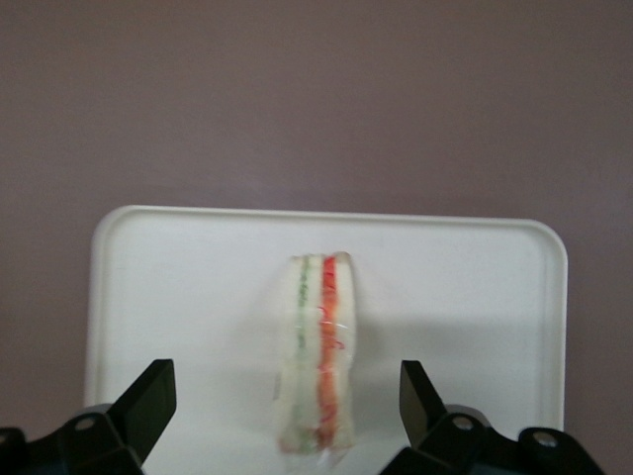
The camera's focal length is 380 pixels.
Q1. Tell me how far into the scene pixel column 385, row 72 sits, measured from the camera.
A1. 12.6 in.

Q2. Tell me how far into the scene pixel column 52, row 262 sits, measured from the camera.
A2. 12.7 in.

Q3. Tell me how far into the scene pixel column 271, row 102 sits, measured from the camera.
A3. 12.7 in.

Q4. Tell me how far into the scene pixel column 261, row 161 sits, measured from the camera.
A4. 12.6 in.

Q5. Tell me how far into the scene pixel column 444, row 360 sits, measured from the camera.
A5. 12.2 in.

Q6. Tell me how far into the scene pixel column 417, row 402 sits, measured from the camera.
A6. 4.7 in.

